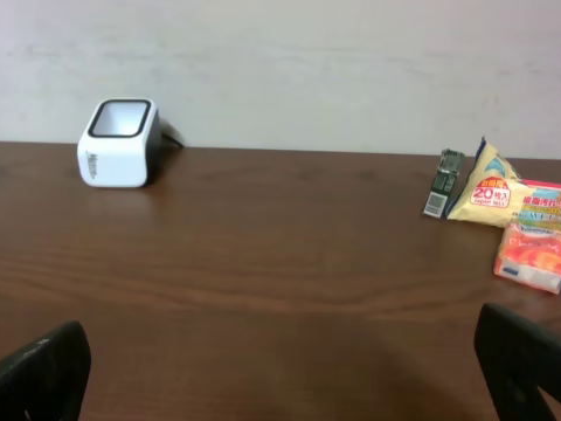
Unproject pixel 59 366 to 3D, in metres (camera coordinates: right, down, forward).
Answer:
(-0.048, 0.034, 0.081)

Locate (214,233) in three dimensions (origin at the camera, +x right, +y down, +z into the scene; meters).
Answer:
(-0.073, 0.025, 0.419)

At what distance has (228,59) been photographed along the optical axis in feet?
1.72

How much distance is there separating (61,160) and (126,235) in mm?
248

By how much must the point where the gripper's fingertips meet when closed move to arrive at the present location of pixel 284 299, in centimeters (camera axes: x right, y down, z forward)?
(0.6, 4.4, 24.0)

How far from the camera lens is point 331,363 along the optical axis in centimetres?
28.3

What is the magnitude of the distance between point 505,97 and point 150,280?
0.53 metres

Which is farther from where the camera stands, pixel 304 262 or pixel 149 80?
pixel 149 80

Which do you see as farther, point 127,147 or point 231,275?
point 127,147

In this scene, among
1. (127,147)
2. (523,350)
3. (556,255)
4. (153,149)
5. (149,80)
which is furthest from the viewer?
(149,80)

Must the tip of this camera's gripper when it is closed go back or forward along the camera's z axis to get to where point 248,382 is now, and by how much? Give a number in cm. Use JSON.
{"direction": "forward", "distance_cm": 17.3}

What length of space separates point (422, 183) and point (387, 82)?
5.84 inches

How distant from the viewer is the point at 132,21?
50.4 cm

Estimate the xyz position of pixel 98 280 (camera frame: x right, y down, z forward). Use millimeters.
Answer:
(-171, 65, 351)

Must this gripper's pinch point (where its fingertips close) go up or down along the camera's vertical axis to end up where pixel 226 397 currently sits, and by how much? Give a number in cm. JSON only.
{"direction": "down", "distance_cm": 9.3}

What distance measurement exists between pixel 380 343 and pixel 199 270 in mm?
177

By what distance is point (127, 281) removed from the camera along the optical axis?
0.35 m

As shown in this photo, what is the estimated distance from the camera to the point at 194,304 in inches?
12.94

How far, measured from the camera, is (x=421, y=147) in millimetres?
582

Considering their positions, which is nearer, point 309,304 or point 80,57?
point 309,304

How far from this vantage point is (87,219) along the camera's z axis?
43.6cm

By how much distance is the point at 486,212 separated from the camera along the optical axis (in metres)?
0.42

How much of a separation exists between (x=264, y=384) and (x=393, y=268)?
176 millimetres

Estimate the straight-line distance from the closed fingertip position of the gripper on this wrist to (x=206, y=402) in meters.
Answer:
0.19

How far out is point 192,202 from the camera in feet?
1.55

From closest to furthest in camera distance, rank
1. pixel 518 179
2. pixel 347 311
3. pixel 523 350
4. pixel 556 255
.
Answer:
pixel 523 350
pixel 347 311
pixel 556 255
pixel 518 179

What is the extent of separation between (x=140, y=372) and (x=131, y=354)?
1.9 centimetres
